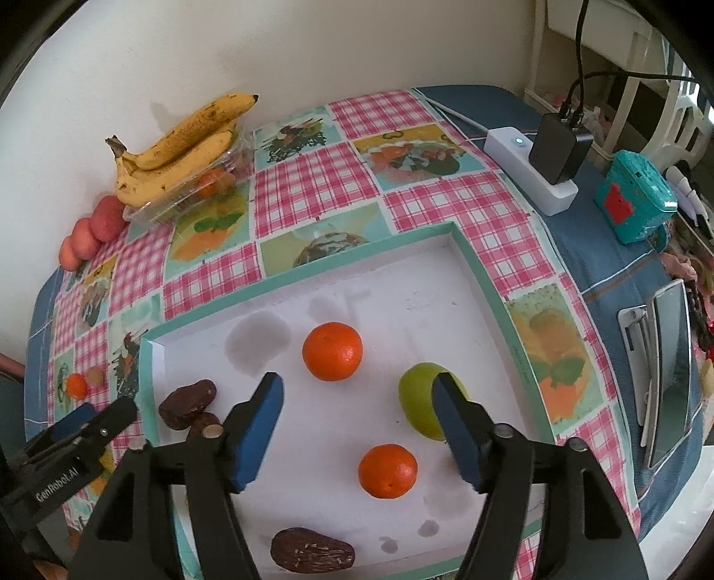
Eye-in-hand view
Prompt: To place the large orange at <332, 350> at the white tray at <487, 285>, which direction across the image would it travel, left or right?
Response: right

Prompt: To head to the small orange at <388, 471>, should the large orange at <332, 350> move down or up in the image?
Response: down

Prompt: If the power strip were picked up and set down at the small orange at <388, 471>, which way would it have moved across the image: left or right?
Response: left

